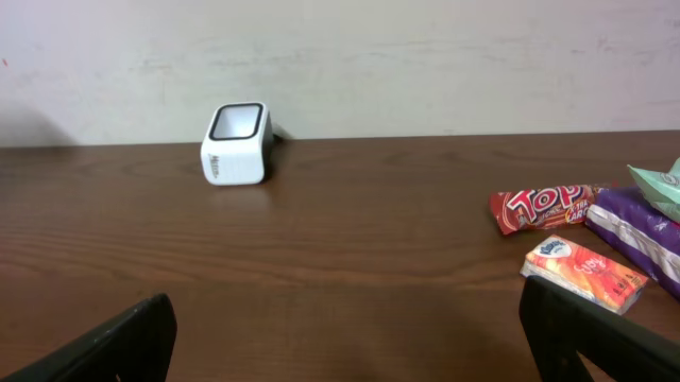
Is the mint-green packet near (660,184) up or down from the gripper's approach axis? To aim directly at the mint-green packet near (660,184), the end effector must shift, in its own frame, down.
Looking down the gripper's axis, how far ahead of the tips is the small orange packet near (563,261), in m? I'd say 0.164 metres.
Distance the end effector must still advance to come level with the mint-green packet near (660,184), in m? That'd be 0.185 metres.
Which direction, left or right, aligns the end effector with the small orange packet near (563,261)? Right, no doubt.
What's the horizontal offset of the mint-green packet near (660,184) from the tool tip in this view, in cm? For the mint-green packet near (660,184): 26.2 centimetres right.
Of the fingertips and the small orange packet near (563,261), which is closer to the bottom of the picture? The fingertips are nearer the bottom of the picture than the small orange packet near (563,261).
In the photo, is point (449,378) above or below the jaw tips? In the photo, point (449,378) is below the jaw tips.
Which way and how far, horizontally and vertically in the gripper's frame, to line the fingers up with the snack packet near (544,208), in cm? The in-plane displacement from the gripper axis to the snack packet near (544,208) amounts to 21.1 centimetres right and 9.2 centimetres down.
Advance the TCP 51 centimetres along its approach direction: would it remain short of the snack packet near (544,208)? No.
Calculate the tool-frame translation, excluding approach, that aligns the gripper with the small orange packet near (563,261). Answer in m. Move the gripper 0.188 metres right and 0.102 metres down.
